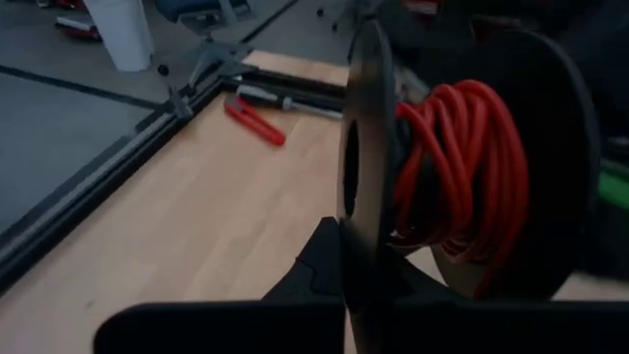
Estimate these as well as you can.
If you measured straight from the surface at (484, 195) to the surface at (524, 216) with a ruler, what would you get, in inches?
0.4 inches
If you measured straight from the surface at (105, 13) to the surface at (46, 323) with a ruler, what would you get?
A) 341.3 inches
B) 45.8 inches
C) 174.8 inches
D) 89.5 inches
D
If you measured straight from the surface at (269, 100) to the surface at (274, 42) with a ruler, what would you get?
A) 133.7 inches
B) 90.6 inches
B
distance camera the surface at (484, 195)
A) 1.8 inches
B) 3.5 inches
B
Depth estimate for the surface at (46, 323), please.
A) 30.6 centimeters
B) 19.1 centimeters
A
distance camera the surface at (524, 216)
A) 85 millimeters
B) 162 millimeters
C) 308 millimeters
A
